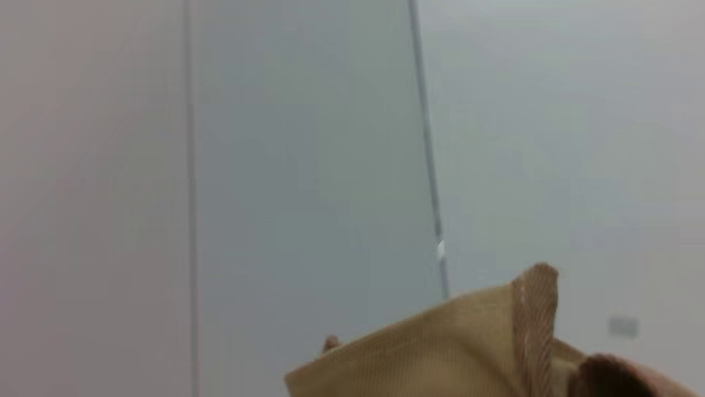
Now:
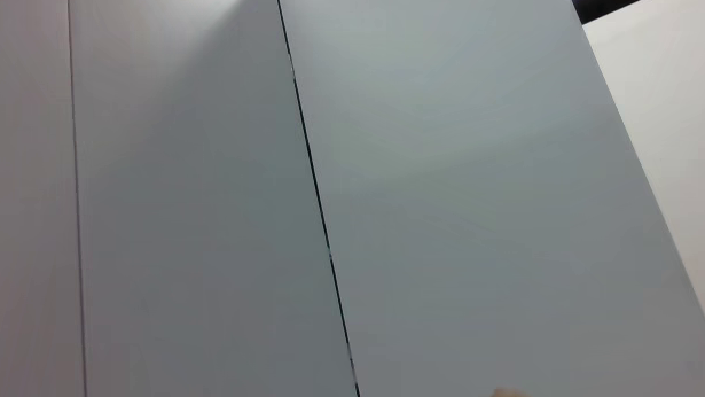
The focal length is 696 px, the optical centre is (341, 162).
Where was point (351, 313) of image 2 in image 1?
[438, 149]
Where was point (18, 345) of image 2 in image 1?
[133, 134]
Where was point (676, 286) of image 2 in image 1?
out of view
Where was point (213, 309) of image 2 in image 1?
[307, 128]
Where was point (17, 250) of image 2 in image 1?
[131, 49]
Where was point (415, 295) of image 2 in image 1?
[504, 135]
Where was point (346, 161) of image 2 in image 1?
out of view
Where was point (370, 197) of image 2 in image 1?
[467, 36]
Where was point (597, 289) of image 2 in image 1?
[696, 137]
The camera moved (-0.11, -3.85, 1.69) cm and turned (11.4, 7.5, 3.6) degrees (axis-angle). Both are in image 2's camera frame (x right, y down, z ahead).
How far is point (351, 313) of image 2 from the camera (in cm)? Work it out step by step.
In image 1: (438, 149)
Lens distortion: small
Corrected for the turn = (438, 149) rotated by (-11.4, -7.5, -3.6) degrees = (350, 285)
Disparity in y = 285 - 313 = -28 px
Pixels from centre = 285 - 162 = 123 px
Depth = (focal length * move down - pixels from centre * move ahead) / disparity = (696 * (-3.85) - 123 * 1.69) / (-28) = (-2679.6 - 207.87) / (-28) = -2887.47 / (-28) = 103.1 cm
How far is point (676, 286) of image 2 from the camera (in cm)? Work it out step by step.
In image 1: out of view, so can't triangulate
Depth by eye ≈ 83.6 cm
